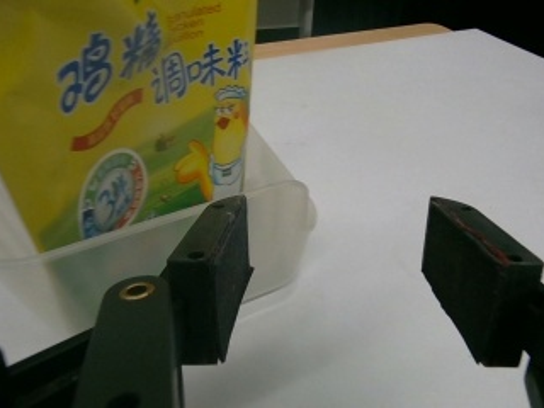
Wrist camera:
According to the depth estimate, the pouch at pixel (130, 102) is 14.7 cm from the camera.
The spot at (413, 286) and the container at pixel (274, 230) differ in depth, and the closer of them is the container at pixel (274, 230).
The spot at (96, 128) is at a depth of 13.8 cm.
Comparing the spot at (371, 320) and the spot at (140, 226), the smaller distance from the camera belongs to the spot at (140, 226).
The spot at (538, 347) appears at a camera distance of 6.4 cm.
